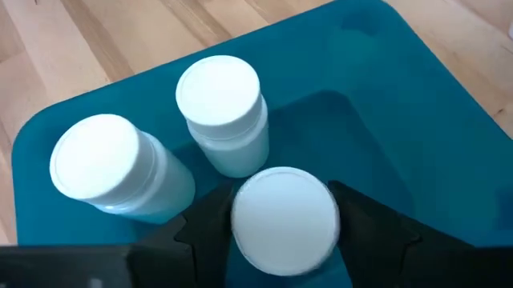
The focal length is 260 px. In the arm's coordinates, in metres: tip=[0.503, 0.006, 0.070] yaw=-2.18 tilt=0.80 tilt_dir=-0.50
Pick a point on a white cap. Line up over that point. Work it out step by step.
White cap: pixel (285, 225)
Spot straight below the gripper: (282, 191)
Gap right in the picture ~ 0.001 m
Gap up in the picture ~ -0.017 m
Picture right, in the arm's axes = (cos(yaw), sin(yaw)) = (cos(-2.18), sin(-2.18)) = (-0.572, -0.820)
Picture up, in the arm's axes = (-sin(yaw), cos(yaw)) = (0.820, -0.572)
Move = gap right * picture right + gap up * picture up = 0.001 * (-0.572, -0.820) + (-0.017) * (0.820, -0.572) = (-0.015, 0.009) m
New position = tip + move = (0.503, 0.006) + (-0.015, 0.009) = (0.488, 0.015) m
Length of the move = sqrt((-0.015)**2 + 0.009**2) = 0.017 m
Lined up before moving (within 0.02 m)? 0.017 < 0.02, so yes
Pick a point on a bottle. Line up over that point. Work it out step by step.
Bottle: pixel (116, 171)
Spot straight below the gripper: (282, 191)
Gap right in the picture ~ -0.059 m
Gap up in the picture ~ 0.003 m
Picture right, in the arm's axes = (cos(yaw), sin(yaw)) = (cos(-2.18), sin(-2.18)) = (-0.572, -0.820)
Picture up, in the arm's axes = (-sin(yaw), cos(yaw)) = (0.820, -0.572)
Move = gap right * picture right + gap up * picture up = -0.059 * (-0.572, -0.820) + 0.003 * (0.820, -0.572) = (0.036, 0.047) m
New position = tip + move = (0.503, 0.006) + (0.036, 0.047) = (0.539, 0.053) m
Length of the move = sqrt(0.036**2 + 0.047**2) = 0.059 m
Lined up before moving (within 0.02 m)? 0.059 >= 0.02, so no
